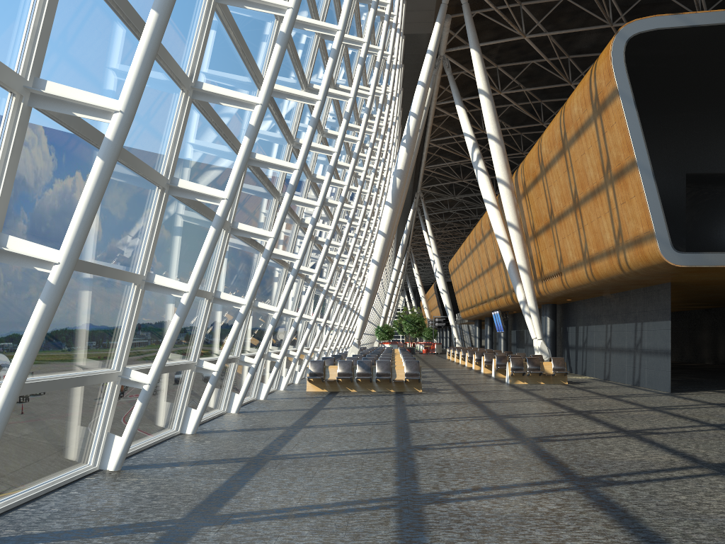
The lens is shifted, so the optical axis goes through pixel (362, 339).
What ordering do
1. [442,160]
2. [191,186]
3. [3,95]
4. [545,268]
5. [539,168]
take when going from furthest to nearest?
1. [442,160]
2. [545,268]
3. [539,168]
4. [191,186]
5. [3,95]

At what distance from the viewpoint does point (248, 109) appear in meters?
7.03

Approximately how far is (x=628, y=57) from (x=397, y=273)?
42101 millimetres

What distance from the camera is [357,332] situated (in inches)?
995

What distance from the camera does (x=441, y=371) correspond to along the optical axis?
28.0 meters

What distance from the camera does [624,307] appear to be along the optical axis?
2046cm

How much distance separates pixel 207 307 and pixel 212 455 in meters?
2.71

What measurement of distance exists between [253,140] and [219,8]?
69.5 inches

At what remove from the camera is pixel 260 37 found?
908cm

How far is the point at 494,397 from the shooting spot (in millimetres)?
15926

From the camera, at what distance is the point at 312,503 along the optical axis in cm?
569

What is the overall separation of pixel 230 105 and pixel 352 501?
14.9 ft

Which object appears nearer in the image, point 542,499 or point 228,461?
point 542,499

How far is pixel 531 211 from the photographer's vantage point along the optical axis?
75.1 ft

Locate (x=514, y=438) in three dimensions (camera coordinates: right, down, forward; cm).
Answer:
(227, 148, 933)

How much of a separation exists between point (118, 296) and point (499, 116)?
39.8m

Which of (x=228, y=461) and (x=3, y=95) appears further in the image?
(x=228, y=461)

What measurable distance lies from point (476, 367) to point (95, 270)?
82.0 ft

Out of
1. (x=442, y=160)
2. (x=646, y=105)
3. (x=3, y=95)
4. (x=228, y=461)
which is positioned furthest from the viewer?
(x=442, y=160)

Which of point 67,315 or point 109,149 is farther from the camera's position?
point 67,315

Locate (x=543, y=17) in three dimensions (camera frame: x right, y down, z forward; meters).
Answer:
(8.32, -14.83, 28.72)

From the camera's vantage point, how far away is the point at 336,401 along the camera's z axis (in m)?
14.7

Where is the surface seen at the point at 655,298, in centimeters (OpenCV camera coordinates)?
(848, -119, 1808)
